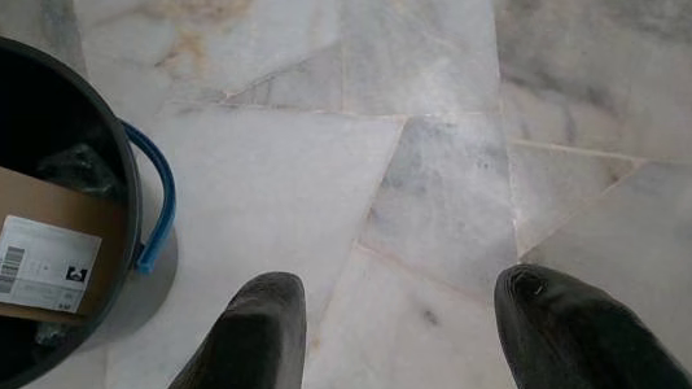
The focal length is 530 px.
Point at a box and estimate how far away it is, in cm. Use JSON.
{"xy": [25, 247], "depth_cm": 52.7}
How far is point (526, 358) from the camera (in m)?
0.086
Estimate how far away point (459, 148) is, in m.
0.713
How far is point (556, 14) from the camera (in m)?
0.741
